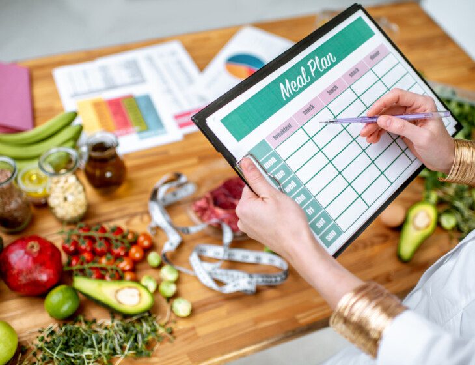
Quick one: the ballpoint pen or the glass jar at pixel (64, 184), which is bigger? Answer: the ballpoint pen
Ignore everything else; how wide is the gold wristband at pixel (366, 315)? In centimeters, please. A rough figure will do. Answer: 6 centimeters
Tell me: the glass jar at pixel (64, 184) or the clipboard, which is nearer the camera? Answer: the clipboard
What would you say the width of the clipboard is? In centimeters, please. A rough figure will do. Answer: 26 centimeters
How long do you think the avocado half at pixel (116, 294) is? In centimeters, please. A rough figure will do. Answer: 11 centimeters
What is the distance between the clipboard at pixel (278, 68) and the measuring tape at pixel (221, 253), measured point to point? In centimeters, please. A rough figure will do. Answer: 30 centimeters
